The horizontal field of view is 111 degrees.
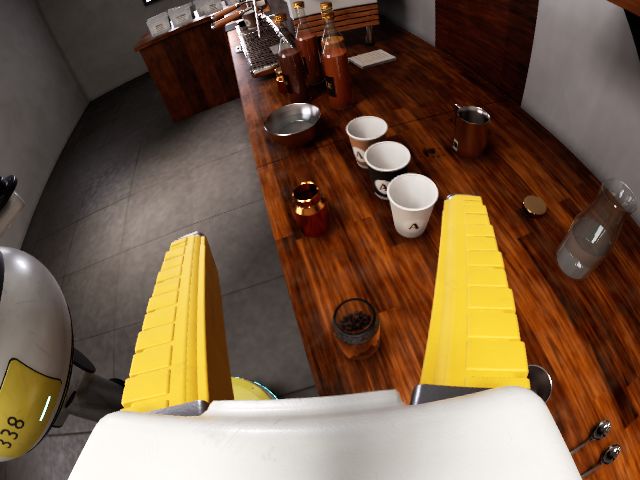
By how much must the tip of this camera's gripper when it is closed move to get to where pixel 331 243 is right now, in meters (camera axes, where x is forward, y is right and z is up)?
(0.488, 0.020, -0.008)

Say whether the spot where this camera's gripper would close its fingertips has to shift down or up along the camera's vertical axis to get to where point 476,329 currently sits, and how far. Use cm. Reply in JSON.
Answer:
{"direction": "down", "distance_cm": 2.2}

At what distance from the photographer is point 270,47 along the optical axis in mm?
1236

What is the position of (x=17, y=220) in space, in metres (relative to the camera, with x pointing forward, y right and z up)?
(2.379, -3.088, 0.199)

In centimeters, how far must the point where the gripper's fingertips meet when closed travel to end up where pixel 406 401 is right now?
40.3

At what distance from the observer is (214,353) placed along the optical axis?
0.306ft

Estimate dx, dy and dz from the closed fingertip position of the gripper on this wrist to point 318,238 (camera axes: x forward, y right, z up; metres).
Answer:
(0.501, -0.006, 0.002)

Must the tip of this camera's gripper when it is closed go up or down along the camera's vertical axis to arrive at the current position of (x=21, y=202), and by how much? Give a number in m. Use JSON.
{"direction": "up", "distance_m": 0.048}

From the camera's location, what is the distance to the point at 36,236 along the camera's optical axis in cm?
239.3

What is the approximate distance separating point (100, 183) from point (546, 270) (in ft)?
10.87

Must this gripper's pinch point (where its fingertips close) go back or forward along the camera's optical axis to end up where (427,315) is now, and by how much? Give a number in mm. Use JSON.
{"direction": "forward", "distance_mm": 366}

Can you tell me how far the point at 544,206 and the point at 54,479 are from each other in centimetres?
253.1

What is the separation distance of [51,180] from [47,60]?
2.04 metres

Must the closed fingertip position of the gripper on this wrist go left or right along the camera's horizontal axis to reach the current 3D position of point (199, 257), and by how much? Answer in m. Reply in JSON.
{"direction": "left", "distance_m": 0.056}

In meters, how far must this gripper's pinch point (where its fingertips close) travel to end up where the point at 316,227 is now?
0.47

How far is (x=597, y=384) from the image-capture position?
0.39 meters

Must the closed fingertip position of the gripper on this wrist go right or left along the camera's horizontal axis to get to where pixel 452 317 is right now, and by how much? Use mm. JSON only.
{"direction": "right", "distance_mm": 30}

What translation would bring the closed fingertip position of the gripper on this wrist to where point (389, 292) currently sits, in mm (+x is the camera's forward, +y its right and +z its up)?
(404, 120, -94)

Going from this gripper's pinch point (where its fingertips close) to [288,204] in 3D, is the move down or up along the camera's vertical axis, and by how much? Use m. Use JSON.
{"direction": "up", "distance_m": 0.078}

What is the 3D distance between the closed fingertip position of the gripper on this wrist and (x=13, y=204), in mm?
426
